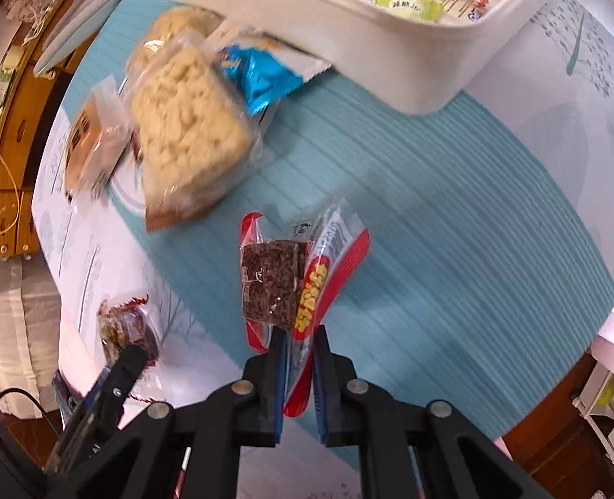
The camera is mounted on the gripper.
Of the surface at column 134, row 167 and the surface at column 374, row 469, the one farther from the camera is the surface at column 134, row 167.
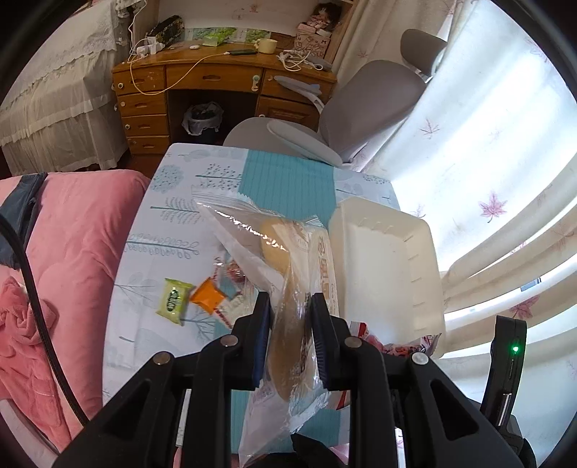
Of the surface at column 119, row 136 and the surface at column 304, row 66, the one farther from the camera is the surface at column 119, row 136.
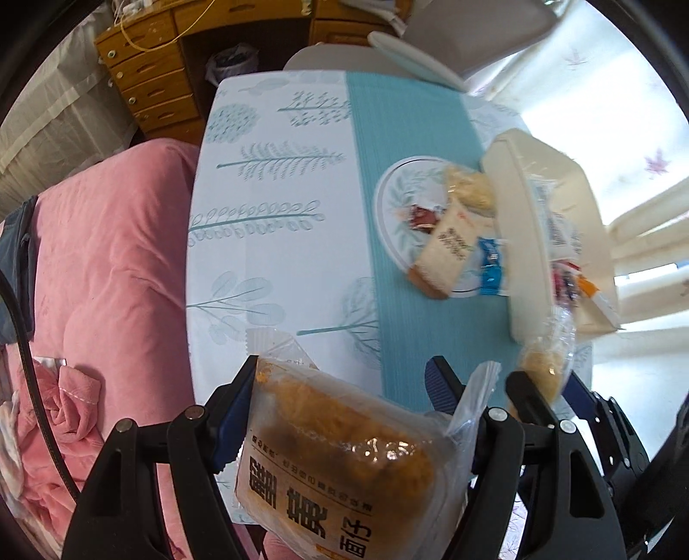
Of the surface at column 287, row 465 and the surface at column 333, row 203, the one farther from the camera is the surface at column 333, row 203.
